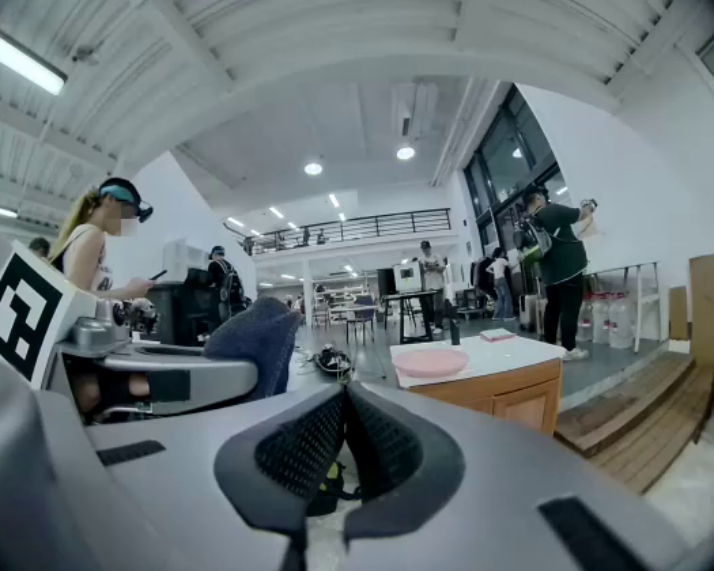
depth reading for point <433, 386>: 0.6 m.
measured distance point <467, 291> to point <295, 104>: 5.8 m.
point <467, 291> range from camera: 4.8 m.
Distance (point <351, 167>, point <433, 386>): 6.2 m.
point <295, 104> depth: 3.3 m.
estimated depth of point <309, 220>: 6.2 m.
